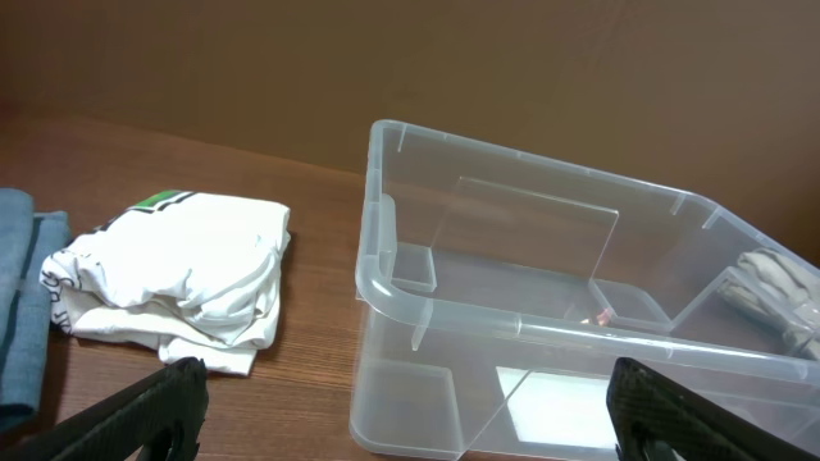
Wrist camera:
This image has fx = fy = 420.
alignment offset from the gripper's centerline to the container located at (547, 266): Right by 0.17 metres, down by 0.19 metres.
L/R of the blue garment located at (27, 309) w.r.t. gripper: Left.
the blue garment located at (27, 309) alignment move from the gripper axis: Left by 0.23 metres, down by 0.08 metres.
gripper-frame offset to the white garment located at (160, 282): Left by 0.17 metres, down by 0.08 metres, forward by 0.16 metres.
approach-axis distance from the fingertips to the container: 0.36 metres.
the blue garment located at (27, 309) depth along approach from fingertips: 0.13 metres.
